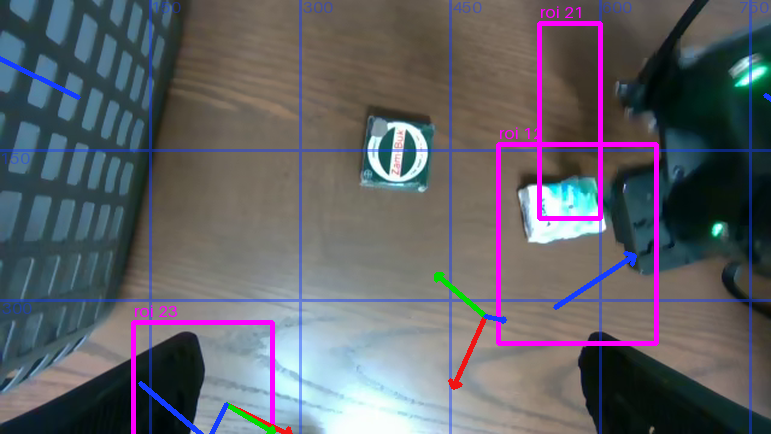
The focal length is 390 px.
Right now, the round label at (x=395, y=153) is 28.3 cm from the gripper tips.
